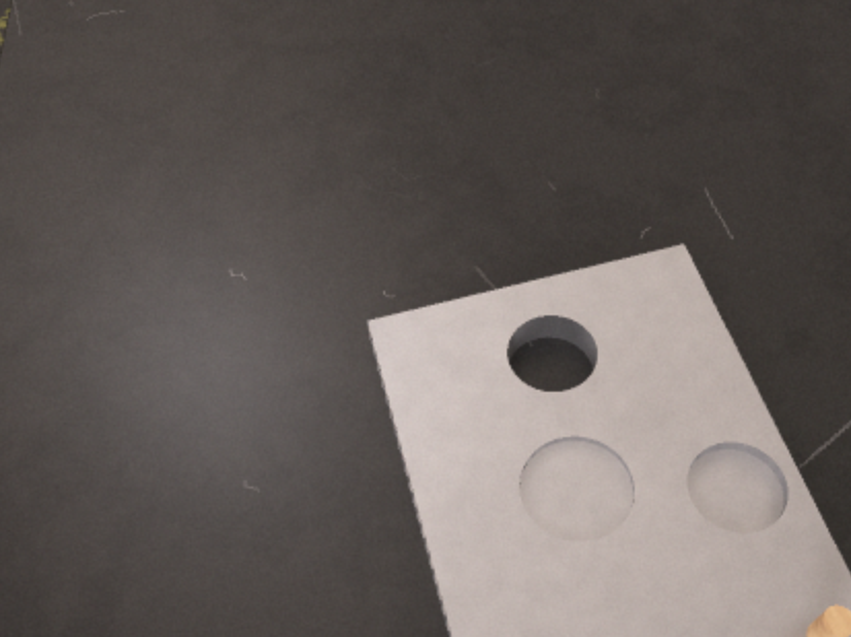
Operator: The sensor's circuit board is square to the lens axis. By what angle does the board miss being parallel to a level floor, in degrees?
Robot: 34
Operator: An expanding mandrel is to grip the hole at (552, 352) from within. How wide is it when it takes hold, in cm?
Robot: 3.4
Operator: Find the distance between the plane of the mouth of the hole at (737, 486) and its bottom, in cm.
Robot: 0.6
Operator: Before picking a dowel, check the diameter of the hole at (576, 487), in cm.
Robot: 3.9
